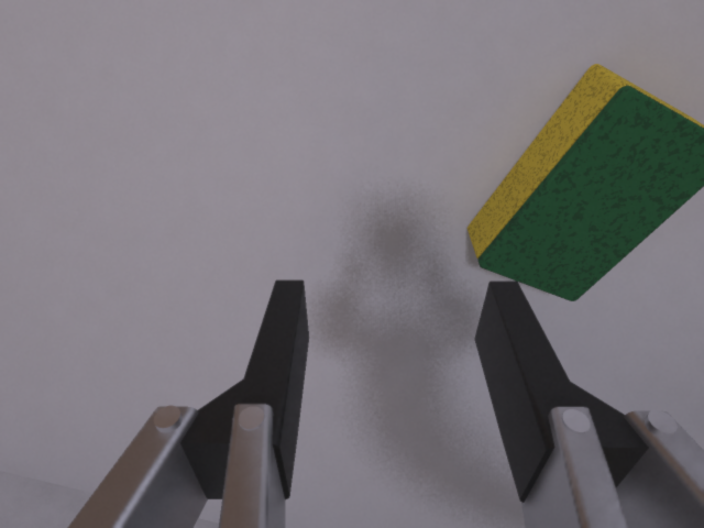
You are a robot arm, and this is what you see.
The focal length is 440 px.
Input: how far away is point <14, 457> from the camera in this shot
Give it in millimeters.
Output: 474
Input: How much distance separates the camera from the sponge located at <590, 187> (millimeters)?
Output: 213
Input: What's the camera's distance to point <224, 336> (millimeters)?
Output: 343
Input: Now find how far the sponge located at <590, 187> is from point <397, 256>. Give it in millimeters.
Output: 120
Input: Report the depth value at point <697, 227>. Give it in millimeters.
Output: 275
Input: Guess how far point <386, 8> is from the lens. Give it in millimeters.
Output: 197
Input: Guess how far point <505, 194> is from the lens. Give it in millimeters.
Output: 244
